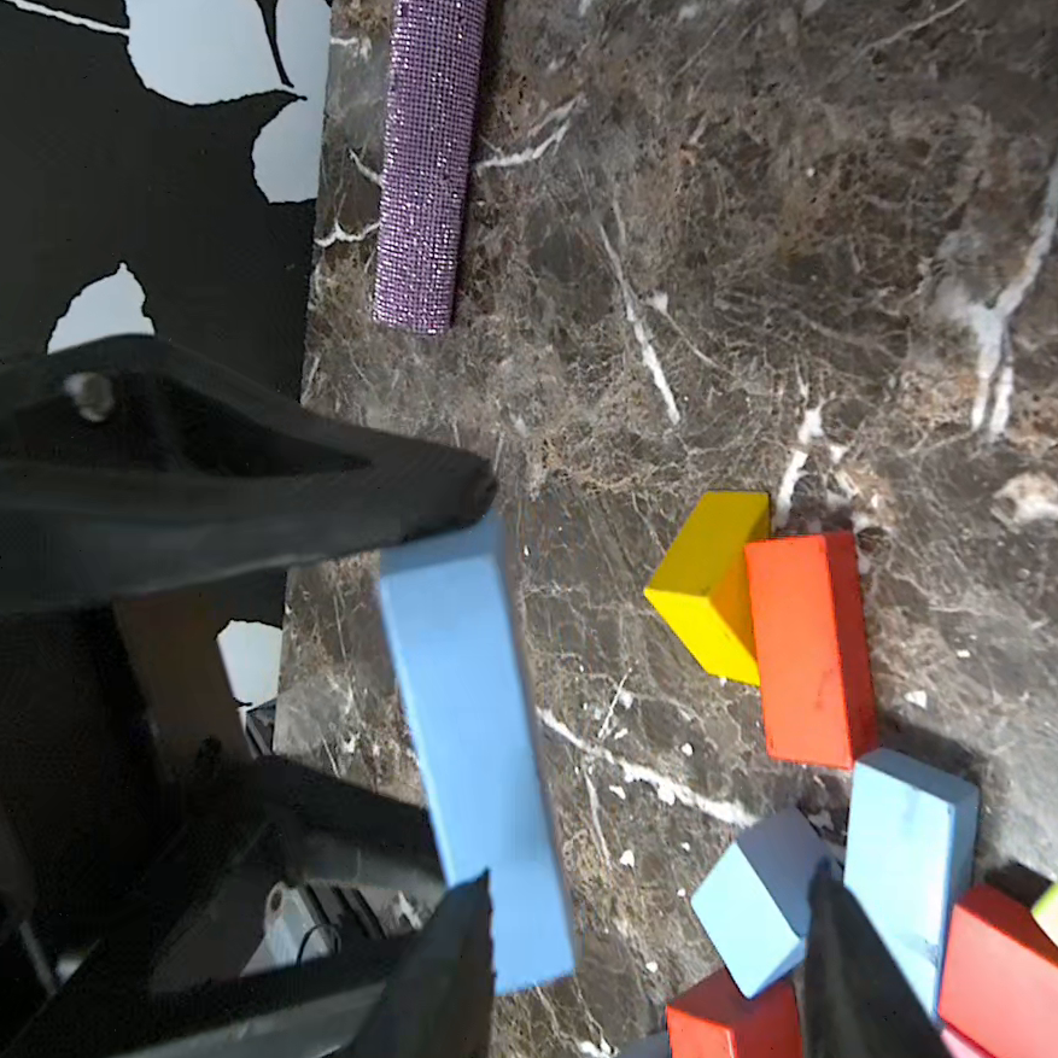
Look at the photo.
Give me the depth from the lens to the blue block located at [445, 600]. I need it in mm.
96 mm.
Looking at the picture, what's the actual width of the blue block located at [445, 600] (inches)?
0.6 in.
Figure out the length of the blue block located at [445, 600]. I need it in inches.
2.4 in.
